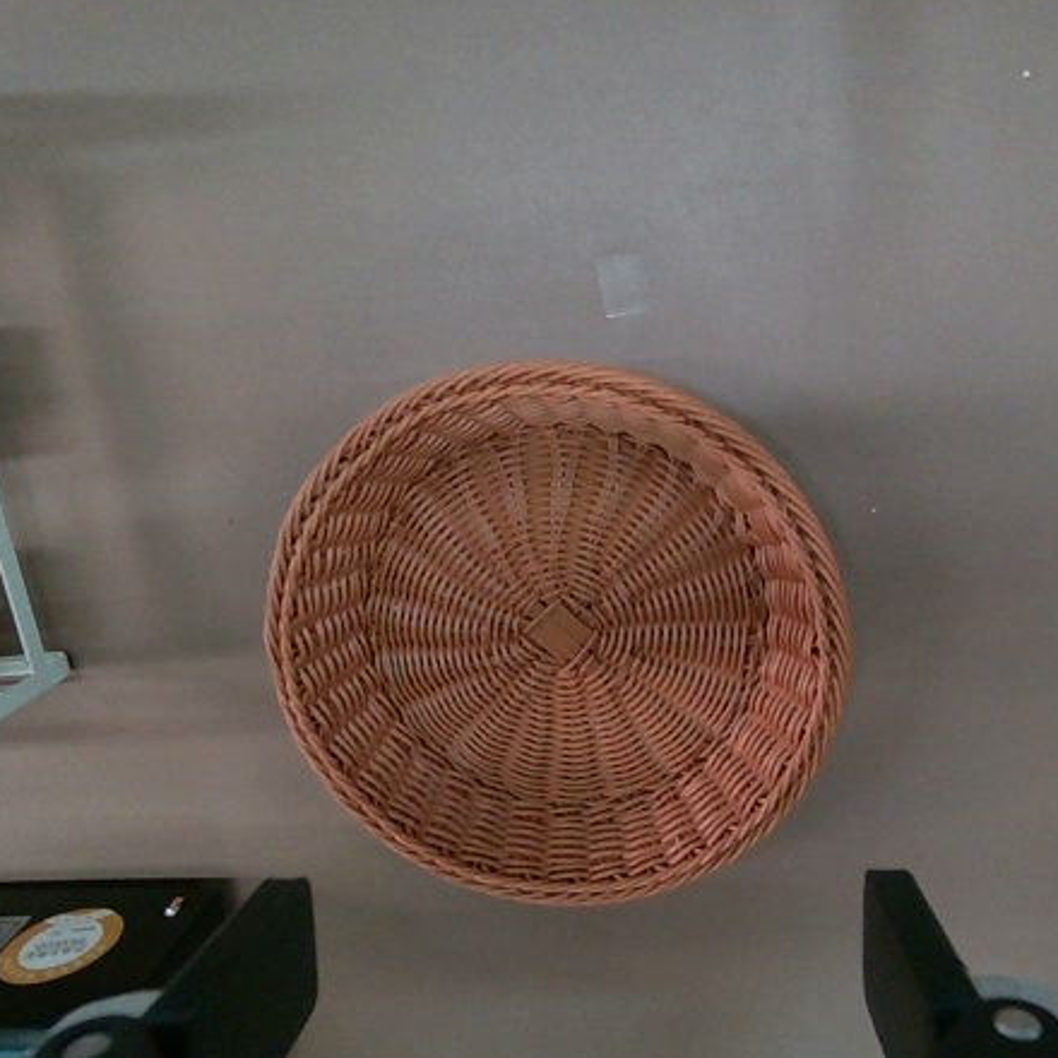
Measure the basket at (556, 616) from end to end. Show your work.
Actual size ≈ 29.6 cm
Edge pixels: (268, 633), (850, 633)
Size in pixels = 850 − 268 = 582 px
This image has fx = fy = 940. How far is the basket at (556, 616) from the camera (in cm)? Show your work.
Distance from the camera = focal length × actual size / size in pixels = 940 × 29.6 / 582 = 47.8 cm
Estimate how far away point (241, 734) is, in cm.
56.1
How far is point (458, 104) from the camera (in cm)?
46.4
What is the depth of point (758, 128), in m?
0.460
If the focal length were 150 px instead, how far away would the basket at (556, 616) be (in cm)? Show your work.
Distance from the camera = focal length × actual size / size in pixels = 150 × 29.6 / 582 = 7.6 cm
